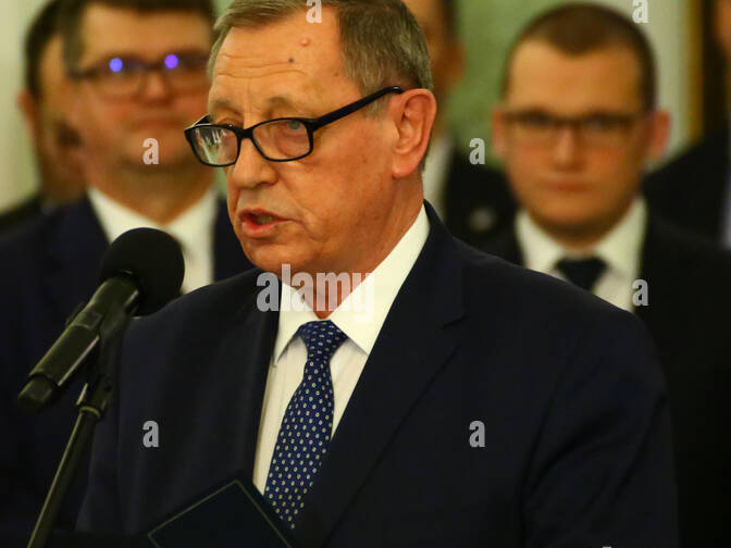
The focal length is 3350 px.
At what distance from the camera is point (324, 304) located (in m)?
4.71

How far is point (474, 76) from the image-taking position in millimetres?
10725

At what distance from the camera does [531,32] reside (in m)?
7.57

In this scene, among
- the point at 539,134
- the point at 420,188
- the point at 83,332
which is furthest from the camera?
the point at 539,134

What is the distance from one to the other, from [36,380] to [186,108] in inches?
110

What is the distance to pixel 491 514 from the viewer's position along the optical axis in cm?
439

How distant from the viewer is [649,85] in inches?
294

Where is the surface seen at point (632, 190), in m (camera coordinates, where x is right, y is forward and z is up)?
(0.58, 7.30, 0.18)

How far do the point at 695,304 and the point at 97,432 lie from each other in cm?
224

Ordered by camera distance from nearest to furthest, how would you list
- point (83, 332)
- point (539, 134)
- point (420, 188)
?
point (83, 332) < point (420, 188) < point (539, 134)

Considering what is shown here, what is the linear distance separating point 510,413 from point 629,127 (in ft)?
9.59

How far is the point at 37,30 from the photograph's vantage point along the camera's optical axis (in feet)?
30.6

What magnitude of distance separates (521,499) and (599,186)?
9.40ft

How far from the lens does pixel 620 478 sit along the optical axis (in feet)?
14.3

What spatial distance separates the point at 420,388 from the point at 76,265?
213 cm

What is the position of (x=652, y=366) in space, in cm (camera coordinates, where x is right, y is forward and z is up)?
(39, 453, -13)

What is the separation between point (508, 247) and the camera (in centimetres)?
750

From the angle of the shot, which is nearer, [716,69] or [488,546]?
[488,546]

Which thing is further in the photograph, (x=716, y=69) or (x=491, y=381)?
(x=716, y=69)

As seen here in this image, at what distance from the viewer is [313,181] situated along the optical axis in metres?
4.47

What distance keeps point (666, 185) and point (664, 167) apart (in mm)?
93

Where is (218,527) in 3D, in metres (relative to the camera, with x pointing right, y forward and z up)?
(-0.18, 4.04, -0.31)

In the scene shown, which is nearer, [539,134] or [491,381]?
[491,381]
